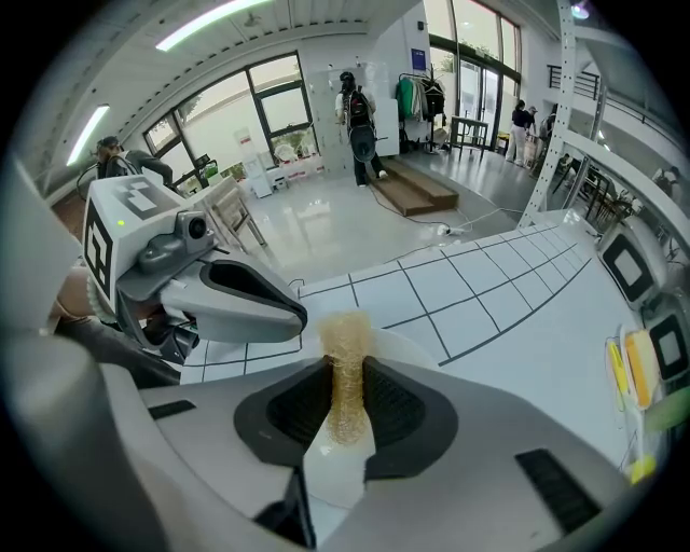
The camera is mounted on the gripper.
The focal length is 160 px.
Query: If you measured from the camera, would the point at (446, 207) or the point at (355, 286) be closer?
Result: The point at (355, 286)
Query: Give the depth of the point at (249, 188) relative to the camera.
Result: 2.699 m
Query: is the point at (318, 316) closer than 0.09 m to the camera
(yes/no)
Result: No
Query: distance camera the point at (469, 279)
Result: 0.178 m
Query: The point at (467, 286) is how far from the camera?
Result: 0.173 m
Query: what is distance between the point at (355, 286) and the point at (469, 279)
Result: 0.145 m
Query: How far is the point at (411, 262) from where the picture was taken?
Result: 0.210 m
